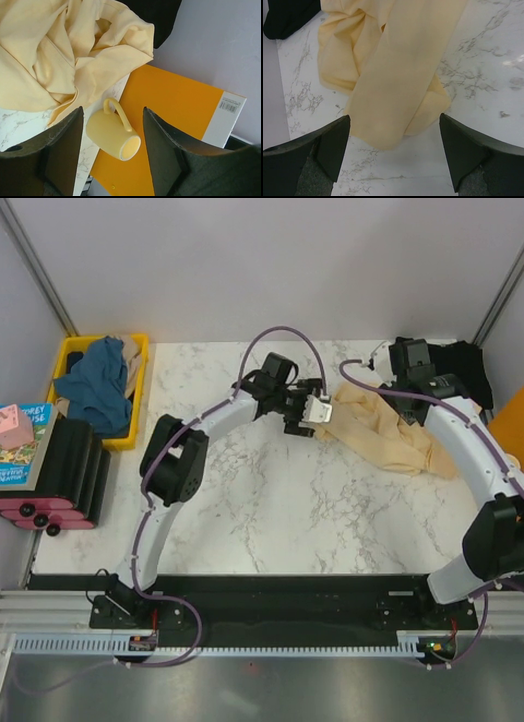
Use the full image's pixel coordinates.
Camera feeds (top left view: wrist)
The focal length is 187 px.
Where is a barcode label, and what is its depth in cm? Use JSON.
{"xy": [229, 106], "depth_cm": 31.2}
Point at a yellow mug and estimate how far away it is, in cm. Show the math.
Pixel: (111, 136)
Edges: (95, 111), (136, 153)
Apparent span = √((136 - 95)² + (153 - 111)²) = 59 px
Real span ≈ 12.2 cm
Distance from the camera = focal length · real span / apparent span = 187 · 12.2 / 59 = 38.7 cm
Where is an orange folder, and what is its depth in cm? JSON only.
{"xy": [178, 110], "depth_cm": 36.9}
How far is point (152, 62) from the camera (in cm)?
49.3
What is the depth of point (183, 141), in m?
0.08
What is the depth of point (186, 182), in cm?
6.1
